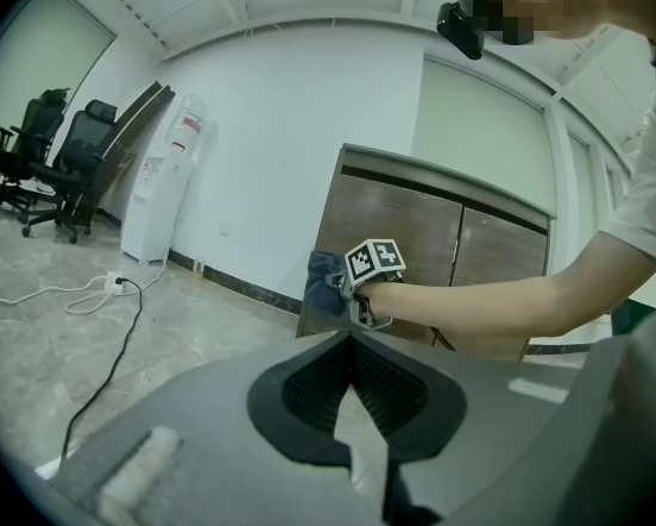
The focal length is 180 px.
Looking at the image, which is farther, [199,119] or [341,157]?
[199,119]

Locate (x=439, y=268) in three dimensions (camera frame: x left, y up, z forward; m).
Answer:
(-0.292, -0.019, 0.423)

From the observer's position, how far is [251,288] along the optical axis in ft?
3.640

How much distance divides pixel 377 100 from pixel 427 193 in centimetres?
104.9

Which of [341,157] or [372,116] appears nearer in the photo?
[341,157]

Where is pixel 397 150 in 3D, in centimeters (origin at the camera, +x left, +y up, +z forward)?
(-42.2, 69.1, 92.5)

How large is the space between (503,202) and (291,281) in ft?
3.469

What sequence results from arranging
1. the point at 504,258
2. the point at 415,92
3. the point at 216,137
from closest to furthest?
1. the point at 504,258
2. the point at 415,92
3. the point at 216,137

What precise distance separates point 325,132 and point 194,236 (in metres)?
1.190

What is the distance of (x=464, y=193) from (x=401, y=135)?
813 mm

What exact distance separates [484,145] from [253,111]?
1.846 m

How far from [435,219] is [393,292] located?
0.269m

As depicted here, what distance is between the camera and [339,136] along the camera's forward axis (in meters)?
0.973

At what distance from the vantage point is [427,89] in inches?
38.37

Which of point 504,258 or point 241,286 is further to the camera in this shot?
point 241,286

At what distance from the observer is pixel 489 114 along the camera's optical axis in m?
0.877

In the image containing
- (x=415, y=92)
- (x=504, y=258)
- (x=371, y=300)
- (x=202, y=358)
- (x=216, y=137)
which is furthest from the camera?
(x=216, y=137)

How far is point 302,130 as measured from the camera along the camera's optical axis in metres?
1.006

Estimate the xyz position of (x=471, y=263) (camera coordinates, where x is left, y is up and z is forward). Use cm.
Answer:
(-39.0, -1.0, 40.5)

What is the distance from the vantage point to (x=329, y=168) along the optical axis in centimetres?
99.6

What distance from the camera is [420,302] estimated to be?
26.8 cm

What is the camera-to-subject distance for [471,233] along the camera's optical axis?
40.1cm

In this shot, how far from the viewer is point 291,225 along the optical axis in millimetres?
1053
